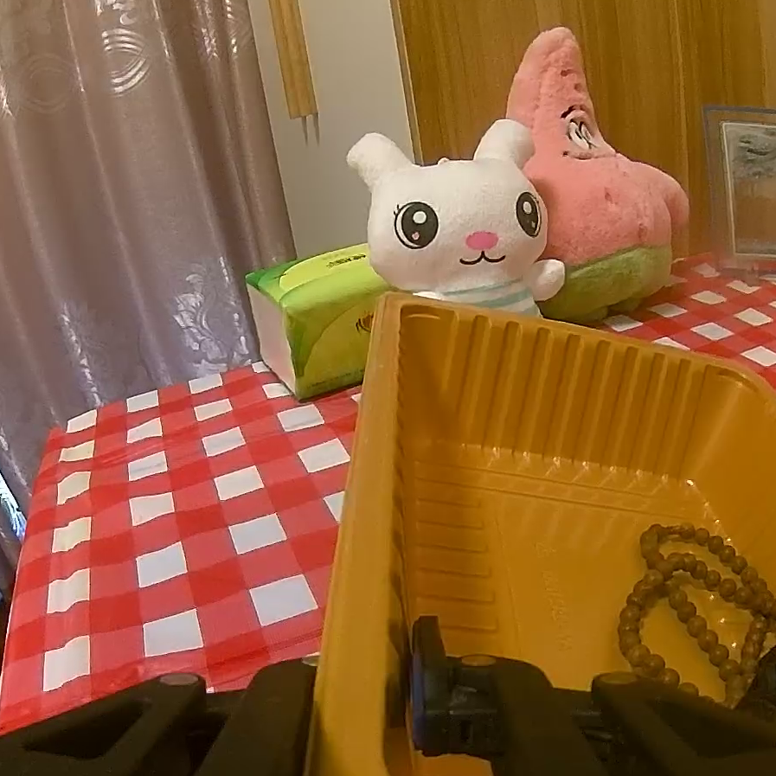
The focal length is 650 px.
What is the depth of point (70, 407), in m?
1.313
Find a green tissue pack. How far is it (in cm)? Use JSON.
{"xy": [311, 310], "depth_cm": 43.2}
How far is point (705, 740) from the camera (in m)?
0.075
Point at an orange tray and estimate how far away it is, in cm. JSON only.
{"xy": [517, 454], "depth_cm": 32.0}
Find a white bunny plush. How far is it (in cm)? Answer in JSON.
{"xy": [455, 232], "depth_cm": 38.2}
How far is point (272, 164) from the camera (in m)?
1.192
